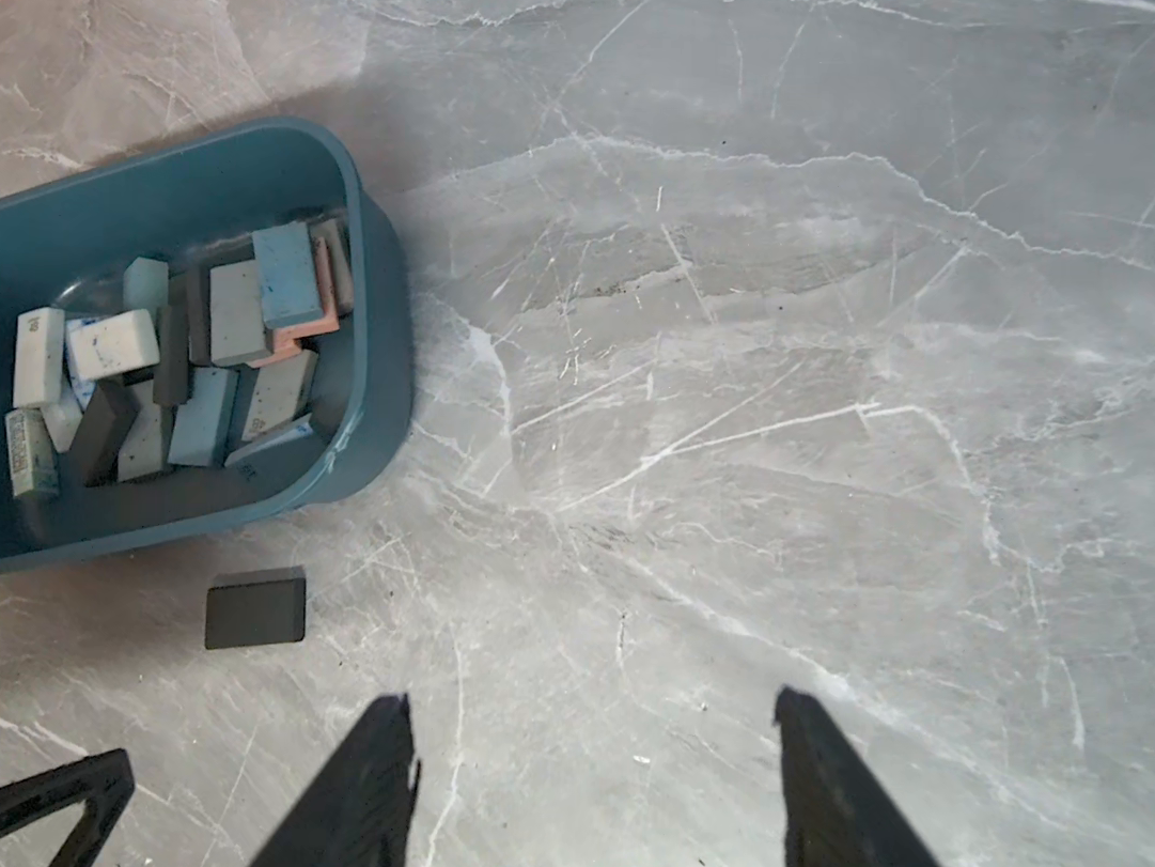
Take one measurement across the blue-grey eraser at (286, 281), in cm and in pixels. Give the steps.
True span ≈ 4.6 cm
Opposite edges: (278, 227), (294, 325)
Span in pixels = √((294 − 278)² + (325 − 227)²) = 99 px
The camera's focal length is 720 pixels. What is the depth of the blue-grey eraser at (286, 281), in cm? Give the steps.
Distance = focal length × true span / span in pixels = 720 × 4.6 / 99 = 33.5 cm
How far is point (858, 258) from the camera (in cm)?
31.2
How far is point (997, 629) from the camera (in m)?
0.265
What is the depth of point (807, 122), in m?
0.334
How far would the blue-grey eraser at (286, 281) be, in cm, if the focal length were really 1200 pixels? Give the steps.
Distance = focal length × true span / span in pixels = 1200 × 4.6 / 99 = 55.8 cm
